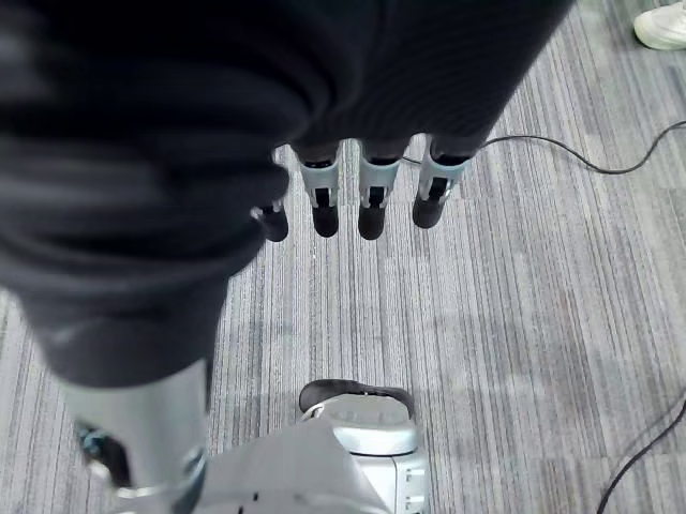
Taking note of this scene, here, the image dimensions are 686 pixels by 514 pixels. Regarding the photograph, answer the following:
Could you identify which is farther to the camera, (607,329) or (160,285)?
(607,329)

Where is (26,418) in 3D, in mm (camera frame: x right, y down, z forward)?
(-548, 263, 614)

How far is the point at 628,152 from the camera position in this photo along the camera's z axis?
26.40 inches

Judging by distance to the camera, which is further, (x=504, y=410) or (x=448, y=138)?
(x=504, y=410)

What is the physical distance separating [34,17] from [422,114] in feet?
0.243

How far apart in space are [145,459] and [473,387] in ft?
1.998

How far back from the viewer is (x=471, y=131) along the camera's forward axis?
94 mm

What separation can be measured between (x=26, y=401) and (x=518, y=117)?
1.100 m

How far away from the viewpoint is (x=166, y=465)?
70mm

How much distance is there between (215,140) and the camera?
5.4cm

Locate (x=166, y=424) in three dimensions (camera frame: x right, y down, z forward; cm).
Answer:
(-3.1, 2.9, 6.5)

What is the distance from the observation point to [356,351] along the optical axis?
0.600 m

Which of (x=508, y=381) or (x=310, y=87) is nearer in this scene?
(x=310, y=87)

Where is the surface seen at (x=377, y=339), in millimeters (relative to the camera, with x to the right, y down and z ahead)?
(90, 118, 603)

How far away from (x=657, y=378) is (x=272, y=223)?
0.734 meters

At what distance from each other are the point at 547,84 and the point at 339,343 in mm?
692

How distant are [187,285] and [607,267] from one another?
0.769 meters

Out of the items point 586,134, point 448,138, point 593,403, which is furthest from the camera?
point 586,134

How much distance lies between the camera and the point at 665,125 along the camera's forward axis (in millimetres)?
678

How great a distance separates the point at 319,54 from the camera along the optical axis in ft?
0.186

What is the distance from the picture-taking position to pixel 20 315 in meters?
0.651

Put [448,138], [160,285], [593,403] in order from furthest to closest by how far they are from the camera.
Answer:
[593,403]
[448,138]
[160,285]

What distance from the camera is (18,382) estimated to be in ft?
2.058
